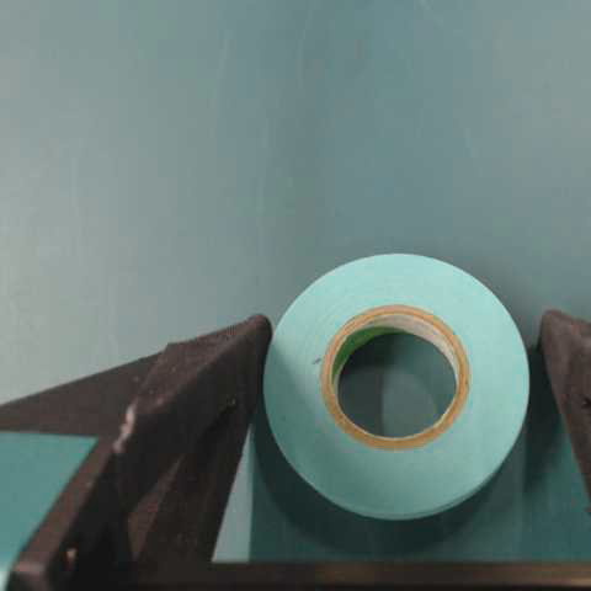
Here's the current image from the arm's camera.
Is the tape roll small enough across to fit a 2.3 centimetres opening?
no
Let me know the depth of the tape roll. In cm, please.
15.3 centimetres
